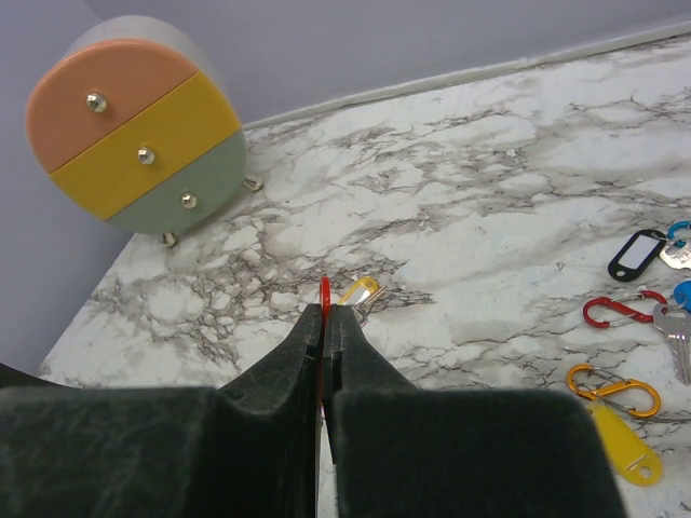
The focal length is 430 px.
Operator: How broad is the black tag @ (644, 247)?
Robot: About 22 mm, judging by the image.
